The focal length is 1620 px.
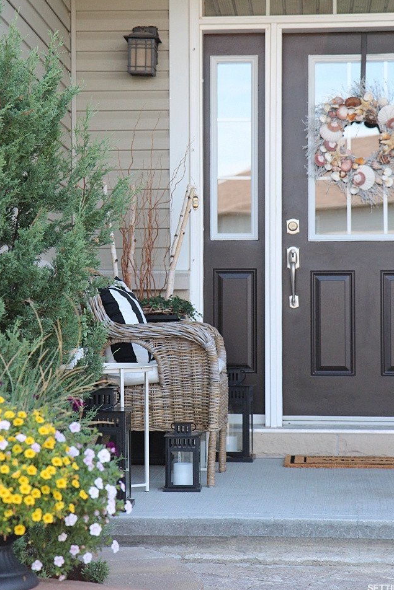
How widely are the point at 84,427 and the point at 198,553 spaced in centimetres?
155

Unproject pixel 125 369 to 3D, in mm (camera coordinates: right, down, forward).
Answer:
(-283, 294, 6439)

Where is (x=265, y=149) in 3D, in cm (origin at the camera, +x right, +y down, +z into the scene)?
(36, -77, 860)

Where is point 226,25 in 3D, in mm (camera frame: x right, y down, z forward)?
(154, -1428, 8569)

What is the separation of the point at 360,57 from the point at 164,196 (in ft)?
4.19

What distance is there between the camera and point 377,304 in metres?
8.48

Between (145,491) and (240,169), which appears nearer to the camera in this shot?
(145,491)

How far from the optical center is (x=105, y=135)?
8.65 m

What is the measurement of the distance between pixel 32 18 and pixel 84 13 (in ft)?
4.65

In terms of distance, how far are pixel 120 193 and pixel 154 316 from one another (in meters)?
2.43

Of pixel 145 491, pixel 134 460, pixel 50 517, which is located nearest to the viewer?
pixel 50 517

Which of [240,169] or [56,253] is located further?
[240,169]

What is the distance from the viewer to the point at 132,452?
797 cm

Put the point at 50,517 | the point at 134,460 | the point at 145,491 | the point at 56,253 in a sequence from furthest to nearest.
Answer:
the point at 134,460 > the point at 145,491 > the point at 56,253 > the point at 50,517

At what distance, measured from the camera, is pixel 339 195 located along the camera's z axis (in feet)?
28.2

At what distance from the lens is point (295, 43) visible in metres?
8.65

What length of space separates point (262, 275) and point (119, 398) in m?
2.11

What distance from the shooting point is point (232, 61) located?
873 cm

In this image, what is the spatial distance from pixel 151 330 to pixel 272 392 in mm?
1872

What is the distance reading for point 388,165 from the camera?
854cm

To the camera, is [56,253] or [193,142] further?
[193,142]

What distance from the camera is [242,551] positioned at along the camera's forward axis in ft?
17.9

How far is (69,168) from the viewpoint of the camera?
521 centimetres
